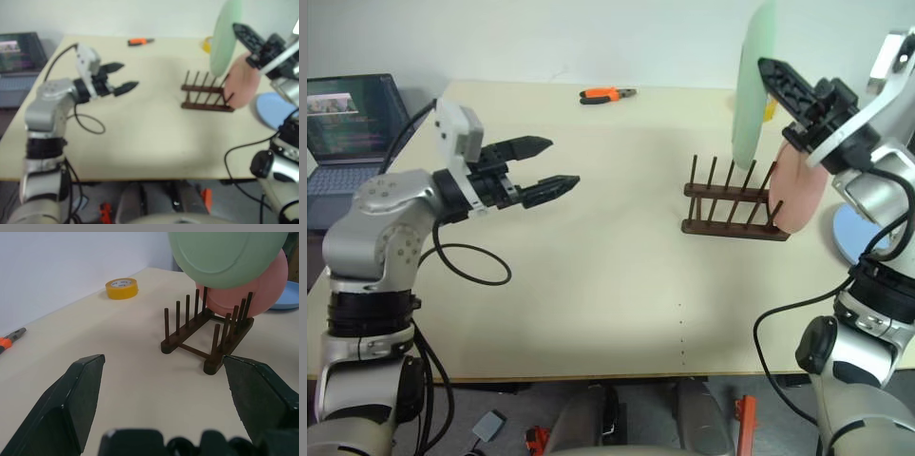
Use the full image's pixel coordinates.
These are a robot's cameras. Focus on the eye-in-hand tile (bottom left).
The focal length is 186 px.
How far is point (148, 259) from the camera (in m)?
0.84
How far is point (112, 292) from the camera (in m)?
0.60
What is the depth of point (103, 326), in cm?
46.6
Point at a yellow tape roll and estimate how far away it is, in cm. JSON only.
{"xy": [121, 288], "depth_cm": 58.8}
